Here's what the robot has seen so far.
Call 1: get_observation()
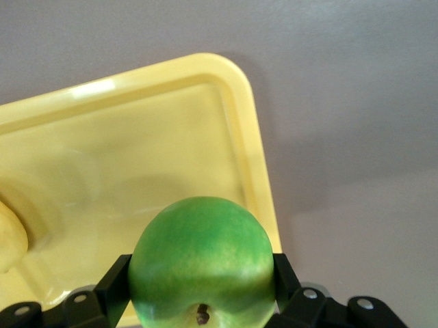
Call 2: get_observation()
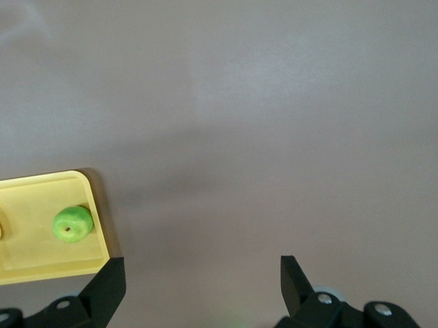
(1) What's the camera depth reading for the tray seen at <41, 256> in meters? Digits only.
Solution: 0.676
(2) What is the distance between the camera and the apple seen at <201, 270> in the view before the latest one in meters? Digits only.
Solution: 0.115
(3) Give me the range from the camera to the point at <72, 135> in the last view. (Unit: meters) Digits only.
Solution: 0.605
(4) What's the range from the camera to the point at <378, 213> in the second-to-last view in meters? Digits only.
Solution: 0.274
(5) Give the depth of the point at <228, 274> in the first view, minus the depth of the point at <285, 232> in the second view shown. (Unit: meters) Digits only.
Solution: -0.531
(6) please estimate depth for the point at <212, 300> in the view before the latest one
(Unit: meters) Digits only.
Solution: 0.116
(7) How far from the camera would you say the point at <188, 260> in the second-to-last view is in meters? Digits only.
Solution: 0.117
